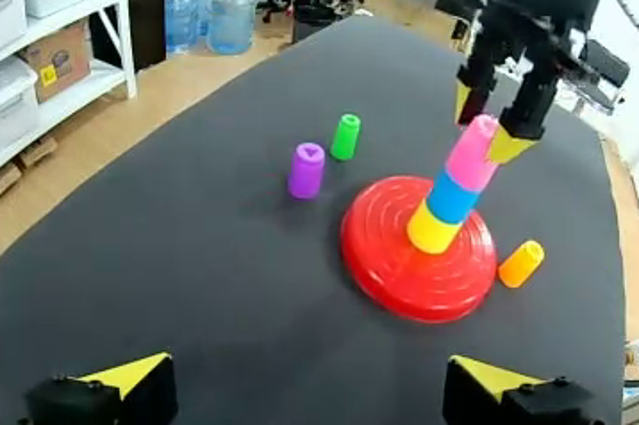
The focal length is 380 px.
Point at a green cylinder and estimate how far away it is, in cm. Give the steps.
Location: (345, 143)
Opposite edges: (340, 160), (351, 115)
Apparent size = √((351 − 340)² + (160 − 115)²) = 46 px
Physical size ≈ 5.7 cm
Depth = focal length × physical size ÷ apparent size = 380 × 5.7 ÷ 46 = 47.1 cm
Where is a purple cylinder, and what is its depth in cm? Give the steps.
Location: (304, 181)
Opposite edges: (300, 198), (313, 143)
Apparent size = √((313 − 300)² + (198 − 143)²) = 57 px
Physical size ≈ 6.2 cm
Depth = focal length × physical size ÷ apparent size = 380 × 6.2 ÷ 57 = 41.3 cm
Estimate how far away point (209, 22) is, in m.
1.852
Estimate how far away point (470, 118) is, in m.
0.279
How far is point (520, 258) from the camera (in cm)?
35.8
